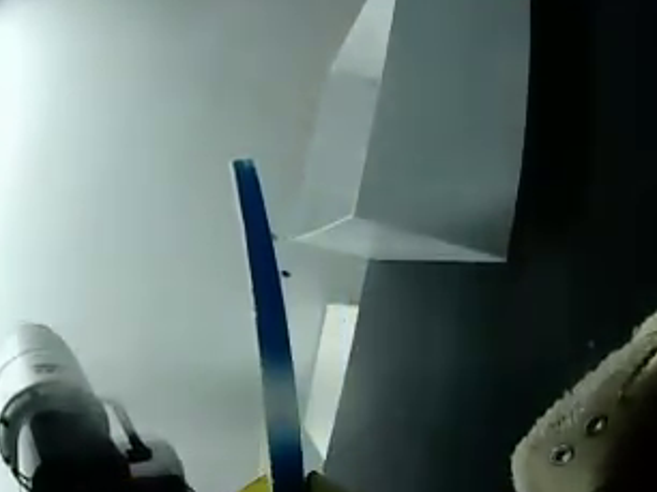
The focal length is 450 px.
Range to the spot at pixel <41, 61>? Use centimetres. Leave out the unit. 147.9
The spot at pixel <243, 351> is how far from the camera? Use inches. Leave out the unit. 60.5
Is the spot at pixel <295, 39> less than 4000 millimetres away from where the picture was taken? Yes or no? yes
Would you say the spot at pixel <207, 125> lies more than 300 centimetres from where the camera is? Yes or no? no
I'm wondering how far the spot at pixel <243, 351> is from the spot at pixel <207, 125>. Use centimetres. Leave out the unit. 82.6
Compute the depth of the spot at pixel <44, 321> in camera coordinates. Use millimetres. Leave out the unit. 1398
